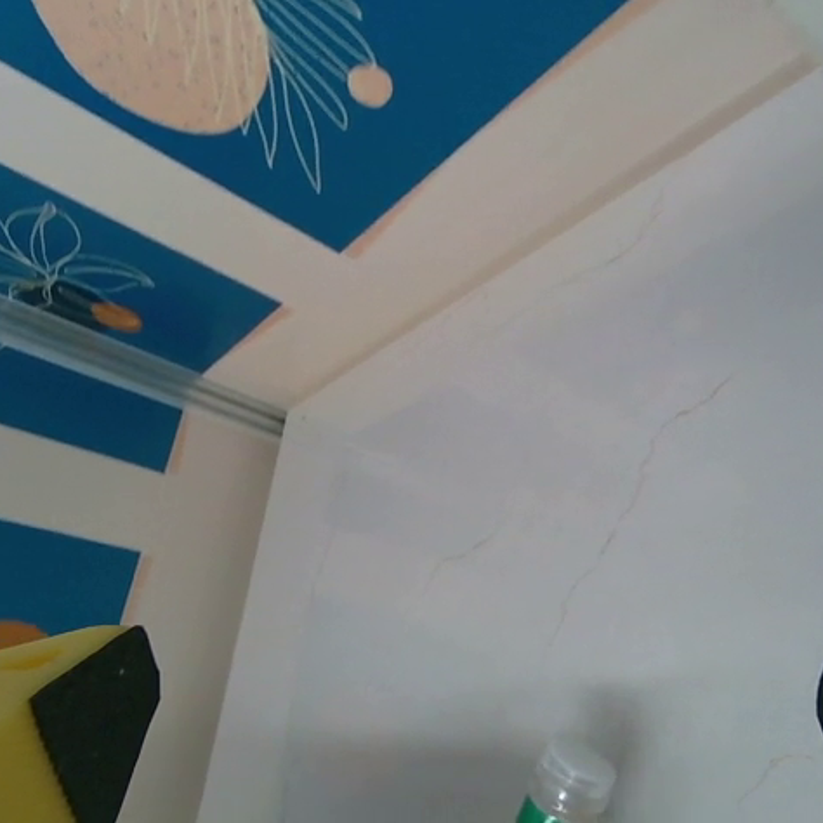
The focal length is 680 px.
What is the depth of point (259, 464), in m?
1.014
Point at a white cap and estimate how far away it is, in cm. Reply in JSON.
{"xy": [572, 768], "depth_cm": 37.8}
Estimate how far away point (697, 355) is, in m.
0.461
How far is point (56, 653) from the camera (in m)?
0.082
